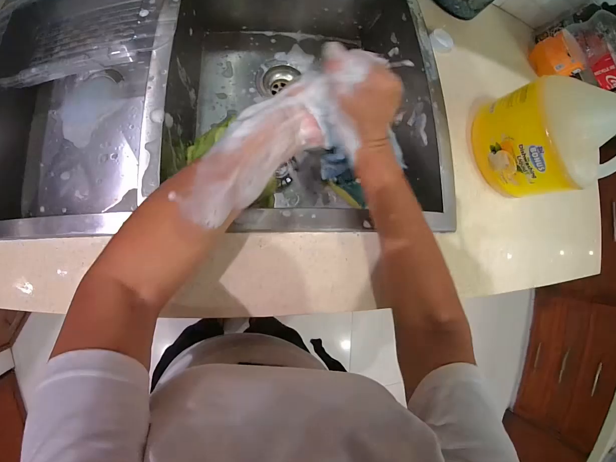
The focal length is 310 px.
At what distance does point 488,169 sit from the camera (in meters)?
0.393

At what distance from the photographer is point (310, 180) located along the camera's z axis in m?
0.555

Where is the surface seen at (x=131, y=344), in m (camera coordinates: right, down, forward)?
(-0.119, 0.077, 0.176)

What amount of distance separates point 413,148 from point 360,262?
213 mm

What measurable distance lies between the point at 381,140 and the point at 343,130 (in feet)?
0.131

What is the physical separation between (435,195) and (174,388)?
38.7 cm

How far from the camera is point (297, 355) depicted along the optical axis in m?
0.381

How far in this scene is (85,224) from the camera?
0.536 meters

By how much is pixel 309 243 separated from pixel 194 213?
157mm

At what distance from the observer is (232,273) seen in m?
0.332

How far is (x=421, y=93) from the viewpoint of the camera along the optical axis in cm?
41.5

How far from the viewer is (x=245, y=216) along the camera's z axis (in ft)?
1.099

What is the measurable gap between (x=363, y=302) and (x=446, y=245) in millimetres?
148

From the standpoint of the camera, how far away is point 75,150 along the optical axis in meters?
0.466

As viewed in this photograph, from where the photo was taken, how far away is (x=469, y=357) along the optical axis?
0.897ft

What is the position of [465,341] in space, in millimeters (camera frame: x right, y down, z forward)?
(168, 112, 279)

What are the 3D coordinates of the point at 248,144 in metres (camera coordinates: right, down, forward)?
(-0.051, -0.076, 0.261)
